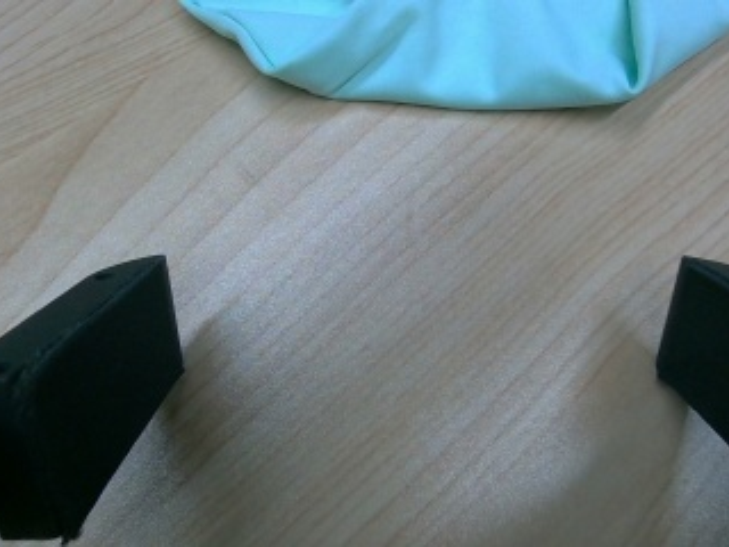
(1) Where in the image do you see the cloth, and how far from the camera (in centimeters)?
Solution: (465, 53), 11.9 centimetres
